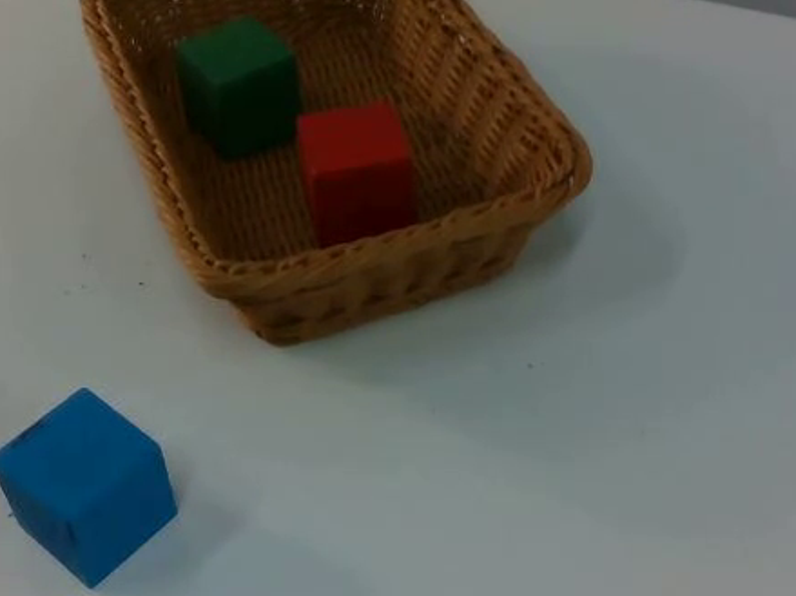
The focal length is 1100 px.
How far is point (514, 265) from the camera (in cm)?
55.5
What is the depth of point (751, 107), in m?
0.623
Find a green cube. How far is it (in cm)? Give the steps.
Pixel: (234, 69)
Edges: (227, 22), (253, 152)
Size in pixels = sqrt((253 - 227)^2 + (152 - 22)^2) = 133 px
Real size: about 7.0 cm
Depth = focal length * real size / size in pixels = 1100 * 7.0 / 133 = 57.9 cm
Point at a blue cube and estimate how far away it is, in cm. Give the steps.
Pixel: (82, 477)
Edges: (35, 425), (143, 545)
Size in pixels = sqrt((143 - 35)^2 + (545 - 425)^2) = 161 px
Real size: about 6.6 cm
Depth = focal length * real size / size in pixels = 1100 * 6.6 / 161 = 45.1 cm
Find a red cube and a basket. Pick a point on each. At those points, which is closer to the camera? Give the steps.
Red cube: at (356, 147), depth: about 52.2 cm
Basket: at (372, 17), depth: about 67.1 cm
Comparison: 52.2 < 67.1
Closer: red cube
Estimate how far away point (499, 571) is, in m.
0.442
